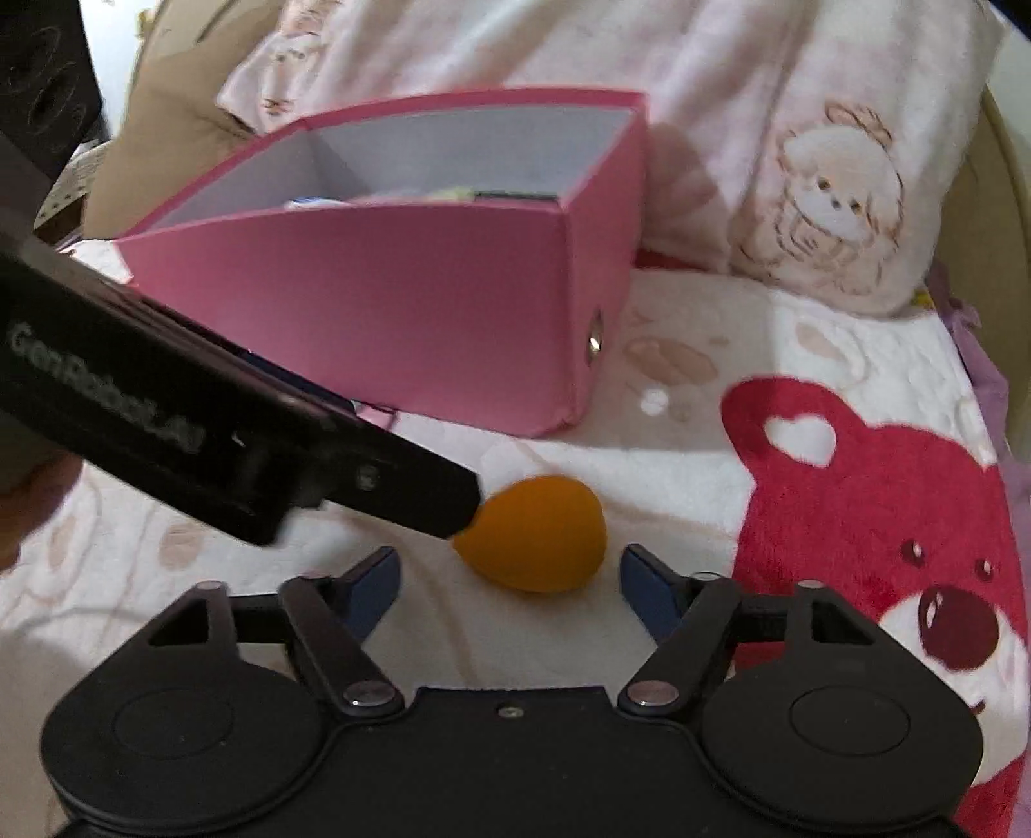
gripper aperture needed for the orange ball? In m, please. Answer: 0.041 m
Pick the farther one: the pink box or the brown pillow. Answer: The brown pillow
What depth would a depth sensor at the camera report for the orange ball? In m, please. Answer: 0.147 m
